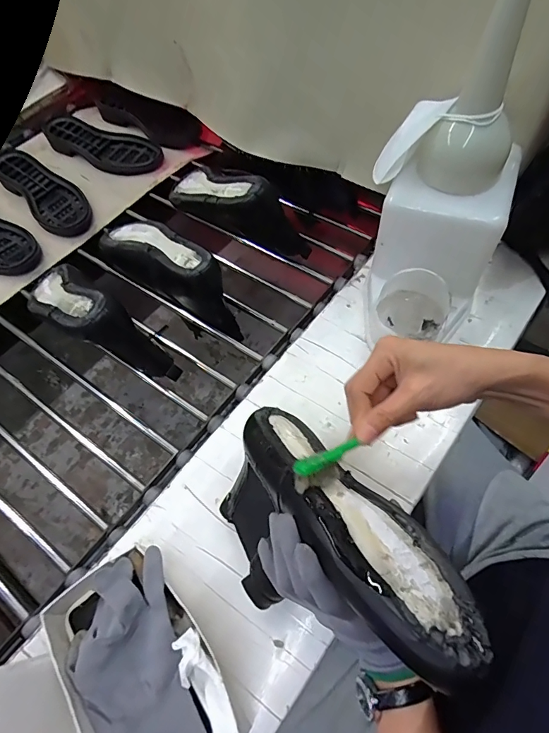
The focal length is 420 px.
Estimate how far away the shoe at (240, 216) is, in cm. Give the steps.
Opposite edges: (173, 188), (311, 251)
True size parallel to the image plane ≈ 25.2 cm
Apparent size = √((311 - 173)² + (251 - 188)²) = 152 px
Depth = focal length · true size / apparent size = 420 · 25.2 / 152 = 69.6 cm
